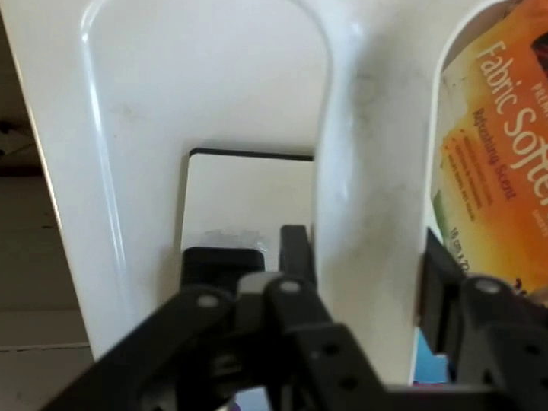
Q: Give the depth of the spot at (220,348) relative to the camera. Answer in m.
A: 0.115 m
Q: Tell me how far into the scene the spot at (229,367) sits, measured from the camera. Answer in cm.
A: 11.9 cm
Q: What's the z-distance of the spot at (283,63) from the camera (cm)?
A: 31.2 cm
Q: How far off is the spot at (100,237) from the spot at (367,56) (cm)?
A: 29.0 cm
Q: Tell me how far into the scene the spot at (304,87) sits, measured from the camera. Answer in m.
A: 0.325 m
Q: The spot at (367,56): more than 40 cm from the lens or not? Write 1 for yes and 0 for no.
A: 0
